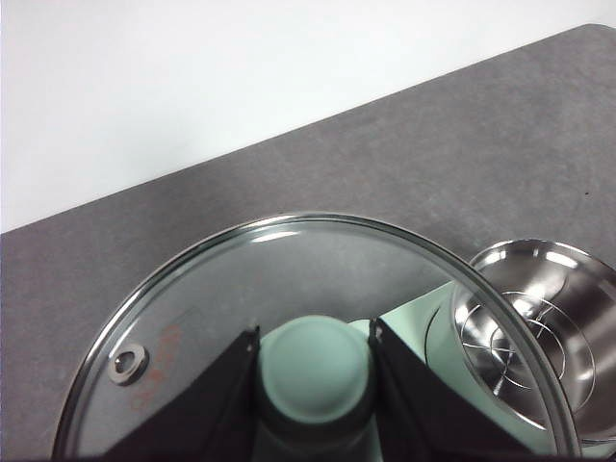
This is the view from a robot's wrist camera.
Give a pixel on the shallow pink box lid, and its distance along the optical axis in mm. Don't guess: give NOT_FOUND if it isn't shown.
NOT_FOUND
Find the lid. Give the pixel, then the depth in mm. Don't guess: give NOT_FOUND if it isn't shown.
(193, 319), 170 millimeters
